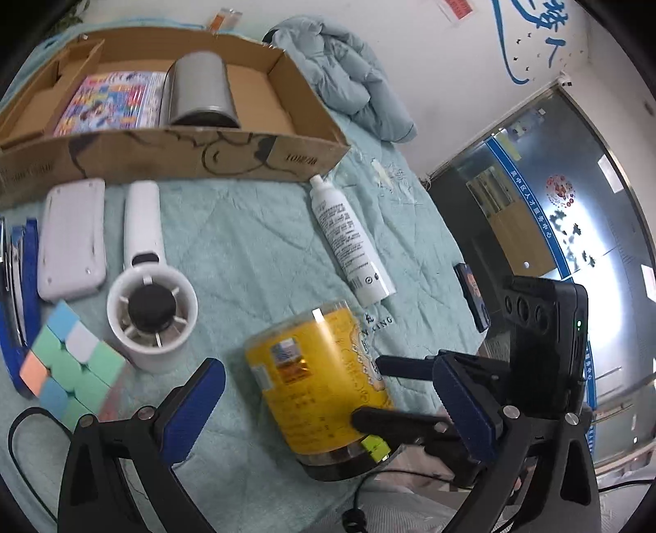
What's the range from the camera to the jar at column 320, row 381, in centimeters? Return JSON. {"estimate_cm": 15.6}
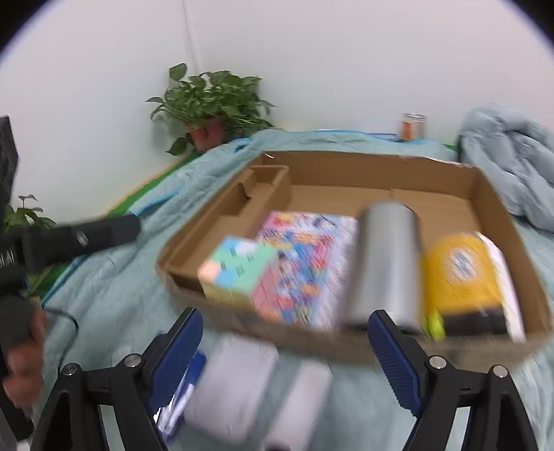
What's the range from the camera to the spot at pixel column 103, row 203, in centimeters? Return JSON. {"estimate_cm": 68.9}
